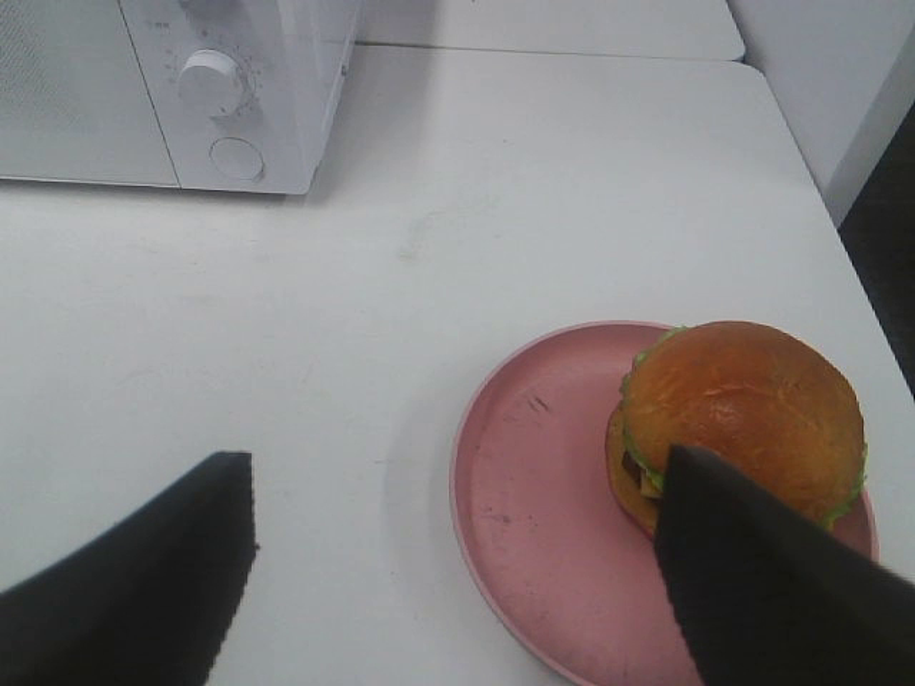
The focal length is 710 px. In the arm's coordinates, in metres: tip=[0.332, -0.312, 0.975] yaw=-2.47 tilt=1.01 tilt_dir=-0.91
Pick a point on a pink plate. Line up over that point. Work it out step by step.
Pink plate: at (536, 500)
Spot straight below the gripper: below the image
Offset right in the image ≈ 0.051 m
Offset up in the image ≈ 0.098 m
Image right, in the arm's axes = (cos(yaw), sin(yaw)) = (cos(-2.47), sin(-2.47)) = (-0.783, -0.622)
Image up, in the arm's axes = (-sin(yaw), cos(yaw)) = (0.622, -0.783)
Move = offset right × image right + offset up × image up = 0.051 × (-0.783, -0.622) + 0.098 × (0.622, -0.783) = (0.021, -0.108) m
Goal = tip + move = (0.332, -0.312) + (0.021, -0.108) = (0.353, -0.420) m
Distance to move = √(0.021² + (-0.108)²) = 0.110 m
Lined up before moving (within 0.02 m)? 0.110 ≥ 0.02, so no
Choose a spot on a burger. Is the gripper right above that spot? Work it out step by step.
Burger: at (742, 405)
Spot straight below the gripper: below the image
Offset right in the image ≈ 0.119 m
Offset up in the image ≈ 0.095 m
Image right, in the arm's axes = (cos(yaw), sin(yaw)) = (cos(-2.47), sin(-2.47)) = (-0.783, -0.622)
Image up, in the arm's axes = (-sin(yaw), cos(yaw)) = (0.622, -0.783)
Move = offset right × image right + offset up × image up = 0.119 × (-0.783, -0.622) + 0.095 × (0.622, -0.783) = (-0.034, -0.148) m
Goal = tip + move = (0.332, -0.312) + (-0.034, -0.148) = (0.298, -0.460) m
Distance to move = √((-0.034)² + (-0.148)²) = 0.152 m
Lined up (within 0.02 m)? 0.152 ≥ 0.02, so no
